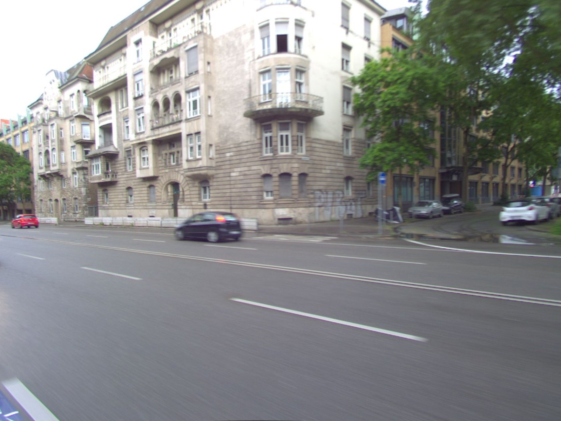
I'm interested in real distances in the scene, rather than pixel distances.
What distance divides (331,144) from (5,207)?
267ft

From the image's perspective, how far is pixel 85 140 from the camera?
44275mm

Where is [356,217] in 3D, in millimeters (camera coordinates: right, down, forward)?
(6294, 583, 29558)

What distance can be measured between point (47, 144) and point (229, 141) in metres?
36.0

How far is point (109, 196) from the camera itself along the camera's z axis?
38933 millimetres

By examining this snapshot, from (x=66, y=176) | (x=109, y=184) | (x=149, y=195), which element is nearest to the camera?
(x=149, y=195)

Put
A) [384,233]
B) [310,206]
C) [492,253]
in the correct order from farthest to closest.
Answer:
[310,206] → [384,233] → [492,253]

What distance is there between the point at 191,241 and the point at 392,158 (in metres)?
15.0

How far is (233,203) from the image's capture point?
26.6 metres

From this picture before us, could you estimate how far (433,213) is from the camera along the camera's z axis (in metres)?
29.2

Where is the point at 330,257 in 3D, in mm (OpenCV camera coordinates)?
(1539, 1402, 10875)

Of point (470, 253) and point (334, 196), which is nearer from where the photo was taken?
point (470, 253)

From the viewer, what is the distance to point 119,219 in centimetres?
3233

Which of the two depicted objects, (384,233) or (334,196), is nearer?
(384,233)

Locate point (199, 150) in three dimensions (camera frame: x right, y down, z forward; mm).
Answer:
(-6607, -4751, 28131)

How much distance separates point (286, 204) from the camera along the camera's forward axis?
2427 cm

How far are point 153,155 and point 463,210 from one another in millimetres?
30254

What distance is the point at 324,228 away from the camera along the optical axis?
21872mm

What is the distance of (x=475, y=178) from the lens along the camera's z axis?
5296 cm

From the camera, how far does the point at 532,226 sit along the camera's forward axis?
19710mm

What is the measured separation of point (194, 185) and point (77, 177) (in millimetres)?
24163

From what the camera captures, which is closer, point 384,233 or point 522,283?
point 522,283

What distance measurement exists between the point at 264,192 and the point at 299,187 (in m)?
2.56
